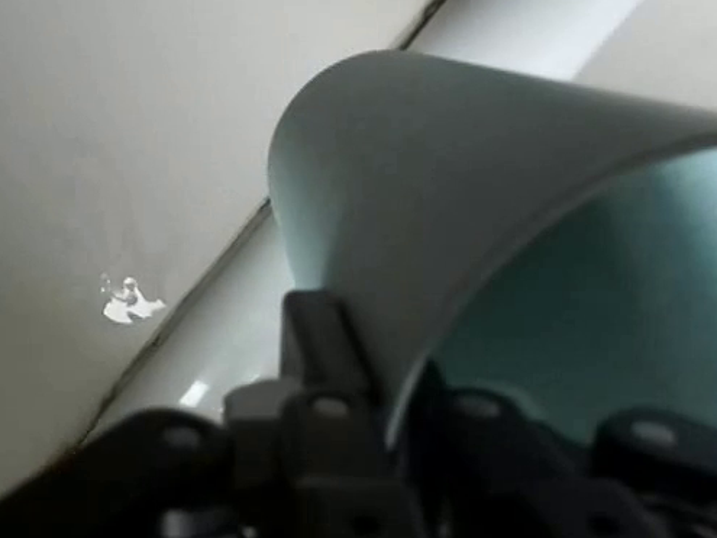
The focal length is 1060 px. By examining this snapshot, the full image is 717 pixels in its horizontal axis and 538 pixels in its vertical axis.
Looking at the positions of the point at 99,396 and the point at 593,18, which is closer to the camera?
the point at 593,18

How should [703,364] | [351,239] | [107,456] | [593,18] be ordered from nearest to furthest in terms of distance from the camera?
[107,456] → [351,239] → [703,364] → [593,18]

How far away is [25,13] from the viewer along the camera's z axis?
1.041 ft

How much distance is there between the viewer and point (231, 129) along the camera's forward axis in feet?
1.102

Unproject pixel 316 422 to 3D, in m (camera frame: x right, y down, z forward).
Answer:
(-0.005, 0.018, 0.126)

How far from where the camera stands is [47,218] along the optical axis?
13.58 inches

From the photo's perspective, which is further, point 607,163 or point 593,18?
point 593,18

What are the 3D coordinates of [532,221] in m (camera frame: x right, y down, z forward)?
(0.020, -0.006, 0.132)

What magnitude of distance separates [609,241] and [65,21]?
18.8 centimetres

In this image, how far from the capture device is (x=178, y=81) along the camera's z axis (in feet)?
1.079

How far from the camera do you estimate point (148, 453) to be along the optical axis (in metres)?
0.115

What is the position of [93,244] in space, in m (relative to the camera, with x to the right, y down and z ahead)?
(-0.089, -0.008, 0.349)

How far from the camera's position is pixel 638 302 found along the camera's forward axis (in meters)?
0.206

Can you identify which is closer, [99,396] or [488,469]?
[488,469]

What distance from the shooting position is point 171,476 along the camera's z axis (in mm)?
113

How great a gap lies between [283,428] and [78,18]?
0.229 meters

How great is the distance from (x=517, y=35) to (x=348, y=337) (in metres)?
0.189

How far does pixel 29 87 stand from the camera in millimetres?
327

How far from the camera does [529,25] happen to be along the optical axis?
31.9 cm

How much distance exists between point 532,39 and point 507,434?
21.3 cm

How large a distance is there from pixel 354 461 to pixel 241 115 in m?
0.233

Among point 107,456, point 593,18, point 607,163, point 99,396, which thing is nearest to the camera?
point 107,456
